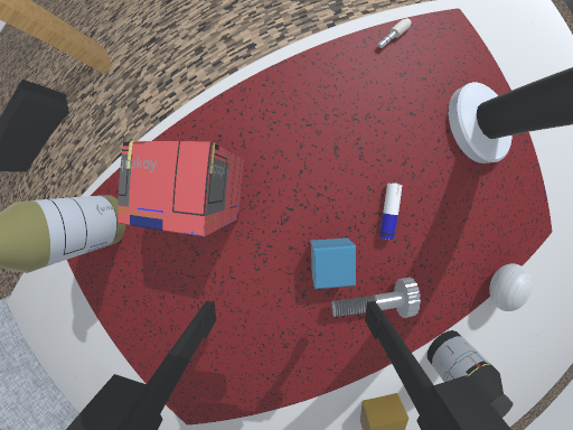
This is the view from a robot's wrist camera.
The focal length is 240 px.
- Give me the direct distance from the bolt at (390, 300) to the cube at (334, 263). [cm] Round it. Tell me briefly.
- Taking depth into account, the bolt at (390, 300) and the cube at (334, 263) are 7 centimetres apart.
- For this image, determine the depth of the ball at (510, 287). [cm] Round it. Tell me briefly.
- The ball at (510, 287) sits 17 centimetres from the camera.
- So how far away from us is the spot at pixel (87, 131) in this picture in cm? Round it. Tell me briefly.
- In camera coordinates, the spot at pixel (87, 131) has a depth of 102 centimetres.
